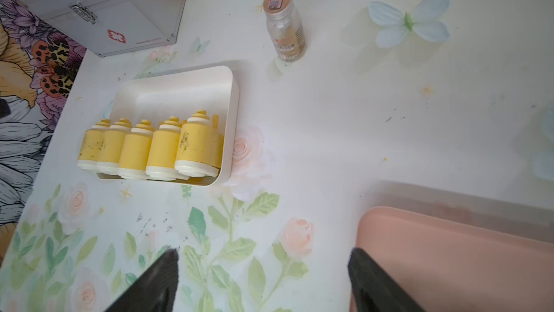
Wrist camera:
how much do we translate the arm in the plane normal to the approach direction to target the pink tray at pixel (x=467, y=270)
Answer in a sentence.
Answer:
Depth aside, aligning with the pink tray needs a move of 20.9 centimetres to the right and 12.2 centimetres down.
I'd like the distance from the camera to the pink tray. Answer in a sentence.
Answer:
Along the camera's viewing axis, the pink tray is 21.5 centimetres out.
